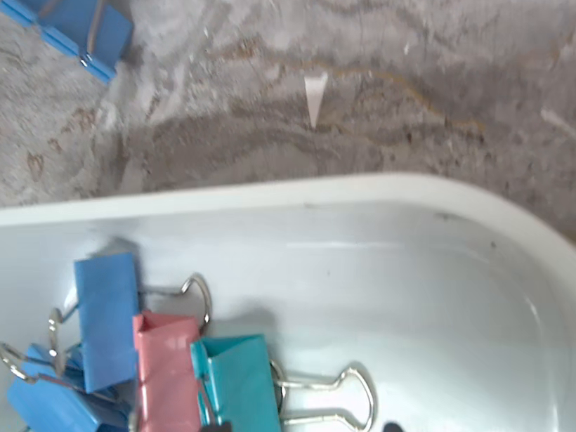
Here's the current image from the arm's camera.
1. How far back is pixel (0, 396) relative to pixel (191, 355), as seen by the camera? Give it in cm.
approx. 3.8 cm
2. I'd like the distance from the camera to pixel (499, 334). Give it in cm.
approx. 14.9 cm
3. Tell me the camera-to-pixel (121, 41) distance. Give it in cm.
approx. 21.9 cm
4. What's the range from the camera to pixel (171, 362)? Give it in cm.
approx. 18.4 cm
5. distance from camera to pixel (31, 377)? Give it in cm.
approx. 20.7 cm
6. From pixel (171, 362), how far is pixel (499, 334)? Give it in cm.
approx. 11.7 cm
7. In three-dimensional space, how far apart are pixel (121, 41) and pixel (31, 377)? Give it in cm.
approx. 14.3 cm
